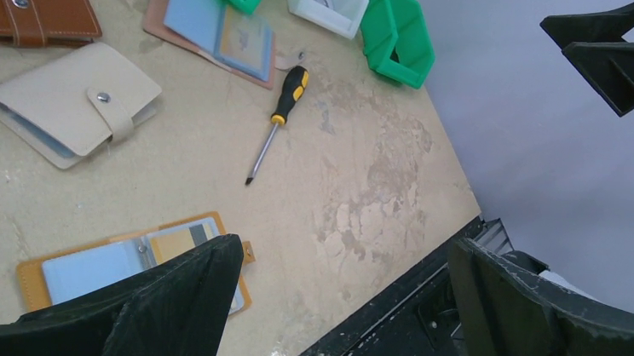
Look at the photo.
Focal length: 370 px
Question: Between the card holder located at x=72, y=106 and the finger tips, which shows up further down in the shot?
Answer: The finger tips.

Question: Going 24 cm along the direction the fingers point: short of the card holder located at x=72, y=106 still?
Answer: No.

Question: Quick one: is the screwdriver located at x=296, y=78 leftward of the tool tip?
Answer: Yes.

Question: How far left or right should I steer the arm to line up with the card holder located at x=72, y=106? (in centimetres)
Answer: Left 23.4 cm.

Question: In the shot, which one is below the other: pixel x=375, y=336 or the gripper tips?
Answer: Pixel x=375, y=336.

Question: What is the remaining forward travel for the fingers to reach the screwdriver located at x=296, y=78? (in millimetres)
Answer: Around 356 mm.

